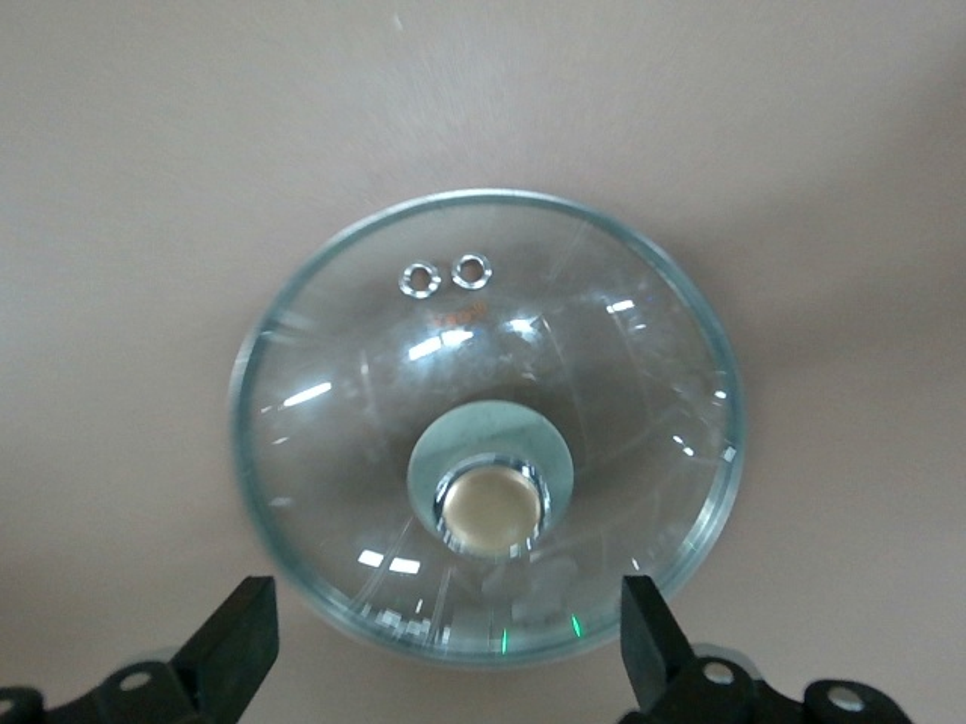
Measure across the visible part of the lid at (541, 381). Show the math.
Real span ≈ 23.5 cm
Opposite edges: (300, 588), (675, 267)
Apparent span = √((675 - 300)² + (588 - 267)²) = 494 px
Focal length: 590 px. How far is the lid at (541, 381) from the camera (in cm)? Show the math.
Distance from the camera = focal length × real span / apparent span = 590 × 23.5 / 494 = 28.1 cm
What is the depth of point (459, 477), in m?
0.22
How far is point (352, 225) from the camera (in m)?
0.24
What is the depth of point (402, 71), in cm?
23.1
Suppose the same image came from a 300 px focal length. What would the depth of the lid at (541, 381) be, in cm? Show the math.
Distance from the camera = focal length × real span / apparent span = 300 × 23.5 / 494 = 14.3 cm
